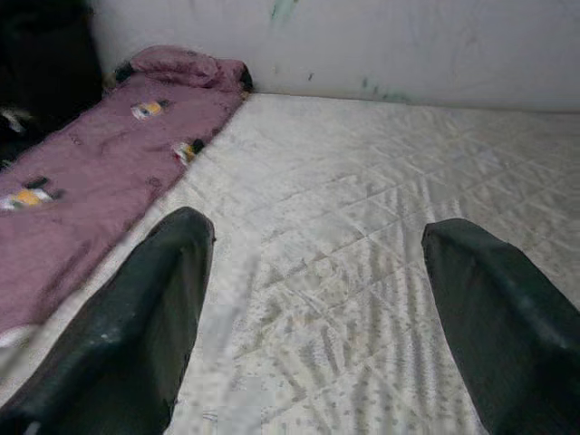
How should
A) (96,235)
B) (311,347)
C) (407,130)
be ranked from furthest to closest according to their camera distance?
(407,130) > (96,235) > (311,347)

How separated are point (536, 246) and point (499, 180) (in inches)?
9.23

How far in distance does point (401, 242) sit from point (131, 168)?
2.098 feet

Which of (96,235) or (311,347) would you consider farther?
(96,235)

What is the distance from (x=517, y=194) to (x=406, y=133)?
353mm

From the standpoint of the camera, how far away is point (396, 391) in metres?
0.472

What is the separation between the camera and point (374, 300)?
1.937 feet

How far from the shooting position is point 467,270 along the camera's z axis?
7.8cm

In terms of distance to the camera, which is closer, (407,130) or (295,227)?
(295,227)

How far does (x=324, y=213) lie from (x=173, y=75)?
84.4cm

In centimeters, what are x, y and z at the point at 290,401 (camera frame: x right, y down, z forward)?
(0.0, 23.8, 46.3)

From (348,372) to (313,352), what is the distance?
0.055 m

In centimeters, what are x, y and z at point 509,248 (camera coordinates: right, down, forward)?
(4.5, 0.7, 7.6)

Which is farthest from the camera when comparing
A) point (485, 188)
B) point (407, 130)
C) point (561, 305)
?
point (407, 130)

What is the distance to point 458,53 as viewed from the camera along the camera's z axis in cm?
116.8

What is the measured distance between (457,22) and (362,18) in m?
0.287

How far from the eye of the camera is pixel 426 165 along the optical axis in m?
0.933

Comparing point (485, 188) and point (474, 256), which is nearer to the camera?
point (474, 256)

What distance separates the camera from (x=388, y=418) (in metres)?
0.447

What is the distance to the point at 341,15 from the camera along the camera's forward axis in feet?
3.838

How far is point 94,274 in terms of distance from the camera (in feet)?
2.094

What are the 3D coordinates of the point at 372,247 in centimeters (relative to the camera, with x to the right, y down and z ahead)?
(15.2, 6.5, 68.7)

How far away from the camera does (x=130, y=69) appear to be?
51.48 inches
